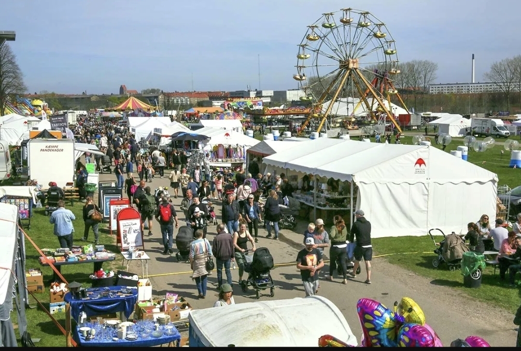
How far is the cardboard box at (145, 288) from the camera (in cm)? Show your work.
Opposite edges: (144, 278), (144, 301)
Real size ≈ 35.6 cm
Size in pixels = 301 − 278 = 23 px
Focal length ≈ 560 px
Depth = focal length × real size / size in pixels = 560 × 35.6 / 23 = 866.8 cm
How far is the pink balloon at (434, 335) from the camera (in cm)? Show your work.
Opposite edges: (426, 322), (439, 346)
Real size ≈ 24.2 cm
Size in pixels = √((439 − 426)² + (346 − 322)²) = 27 px
Depth = focal length × real size / size in pixels = 560 × 24.2 / 27 = 501.9 cm
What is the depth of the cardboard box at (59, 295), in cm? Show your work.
Opposite edges: (49, 291), (67, 291)
Real size ≈ 28.5 cm
Size in pixels = 67 − 49 = 18 px
Depth = focal length × real size / size in pixels = 560 × 28.5 / 18 = 886.7 cm
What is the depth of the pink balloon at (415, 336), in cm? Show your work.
Opposite edges: (397, 338), (433, 338)
Real size ≈ 32.2 cm
Size in pixels = 433 − 397 = 36 px
Depth = focal length × real size / size in pixels = 560 × 32.2 / 36 = 500.9 cm
